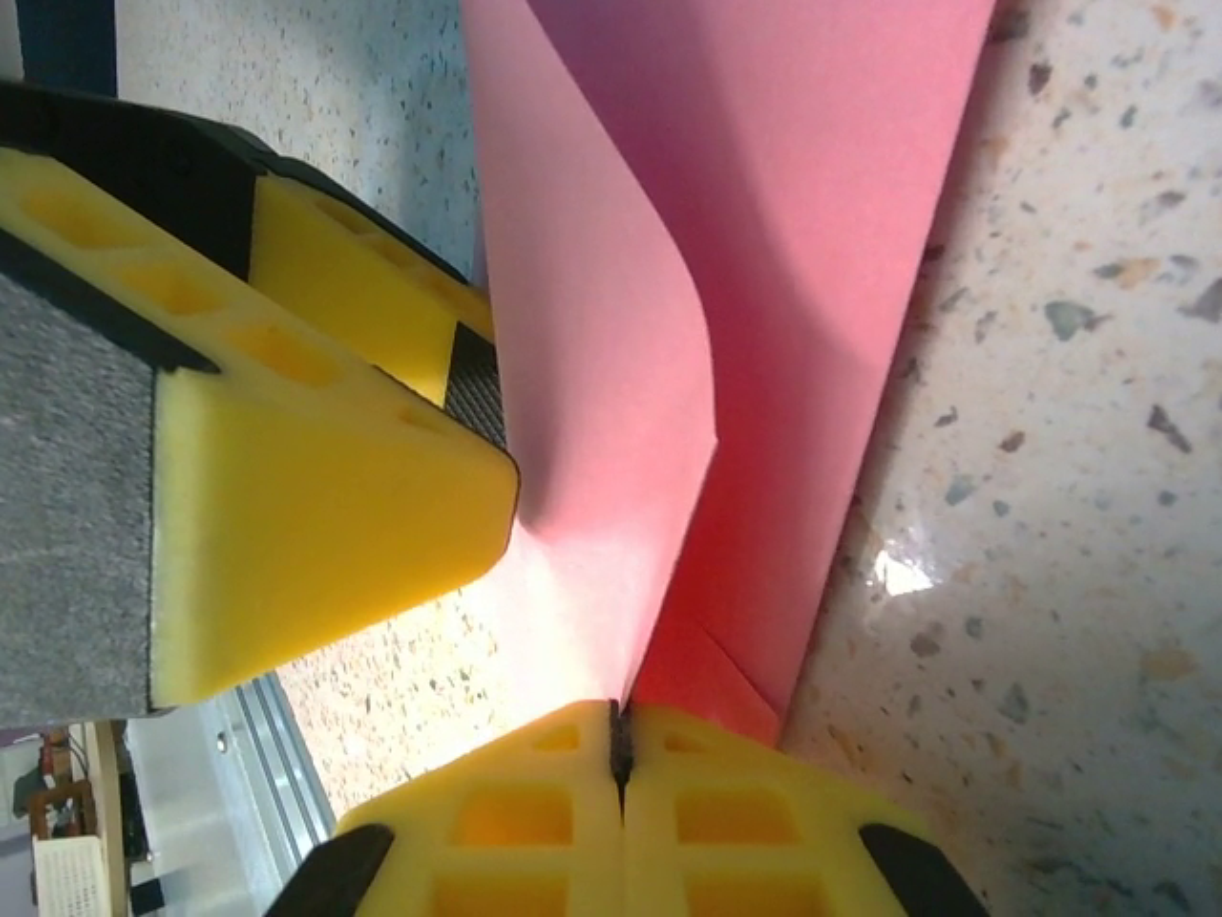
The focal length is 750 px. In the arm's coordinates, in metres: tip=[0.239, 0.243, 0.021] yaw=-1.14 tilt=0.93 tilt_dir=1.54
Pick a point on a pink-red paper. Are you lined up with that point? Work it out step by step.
Pink-red paper: at (711, 172)
Where the gripper would land if lowered straight down: (697, 715)
Gap right in the image ≈ 0.004 m
Gap up in the image ≈ 0.070 m
Image right, in the arm's axes = (cos(yaw), sin(yaw)) = (cos(-1.14), sin(-1.14)) = (0.418, -0.909)
Image up, in the arm's axes = (-sin(yaw), cos(yaw)) = (0.909, 0.418)
Move = gap right * image right + gap up * image up = 0.004 * (0.418, -0.909) + 0.070 * (0.909, 0.418) = (0.065, 0.026) m
New position = tip + move = (0.239, 0.243) + (0.065, 0.026) = (0.304, 0.269) m
Distance to move = sqrt(0.065^2 + 0.026^2) = 0.070 m
Lined up (within 0.02 m)? 0.070 >= 0.02, so no
